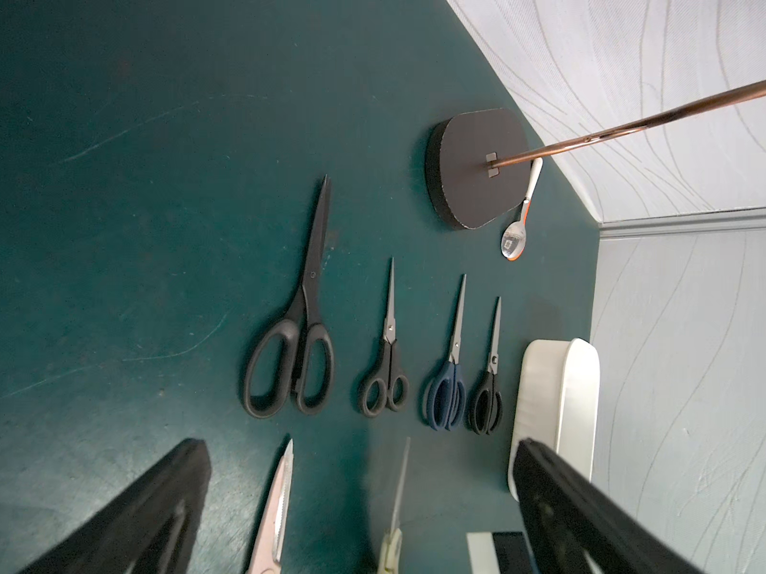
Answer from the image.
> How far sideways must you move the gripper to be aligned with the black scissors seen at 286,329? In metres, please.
0.054 metres to the left
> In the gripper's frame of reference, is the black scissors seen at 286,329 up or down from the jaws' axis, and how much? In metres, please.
0.047 metres down
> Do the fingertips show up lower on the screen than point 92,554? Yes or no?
no
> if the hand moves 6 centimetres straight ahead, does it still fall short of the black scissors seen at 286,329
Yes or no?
yes
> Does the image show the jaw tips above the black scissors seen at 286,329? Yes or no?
no
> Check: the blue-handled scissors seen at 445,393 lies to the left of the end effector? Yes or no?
no
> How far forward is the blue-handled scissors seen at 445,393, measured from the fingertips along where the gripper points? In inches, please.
7.9 inches
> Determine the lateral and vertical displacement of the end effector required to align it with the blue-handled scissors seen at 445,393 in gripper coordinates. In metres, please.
0.092 metres to the right, 0.180 metres down
